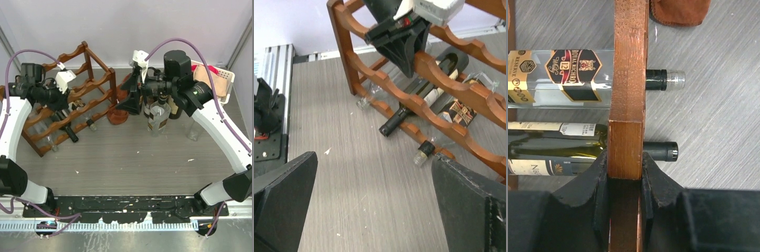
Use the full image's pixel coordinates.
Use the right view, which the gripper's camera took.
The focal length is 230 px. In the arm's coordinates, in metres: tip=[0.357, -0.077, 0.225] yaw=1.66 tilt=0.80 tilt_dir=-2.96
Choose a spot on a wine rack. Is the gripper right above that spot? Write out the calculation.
Wine rack: at (628, 52)
Going straight down, the gripper lands at: (624, 154)
Offset right in the picture ≈ 0.006 m
Offset up in the picture ≈ 0.059 m
Picture right, in the arm's axes = (cos(yaw), sin(yaw)) = (cos(1.66), sin(1.66)) = (-0.089, 0.996)
Picture up, in the arm's axes = (-sin(yaw), cos(yaw)) = (-0.996, -0.089)
Move = offset right × picture right + offset up × picture up = 0.006 × (-0.089, 0.996) + 0.059 × (-0.996, -0.089) = (-0.059, 0.001) m
New position = tip + move = (0.357, -0.077) + (-0.059, 0.001) = (0.298, -0.076) m
Length of the move = √((-0.059)² + 0.001²) = 0.059 m
Lined up (within 0.02 m)? 0.059 ≥ 0.02, so no
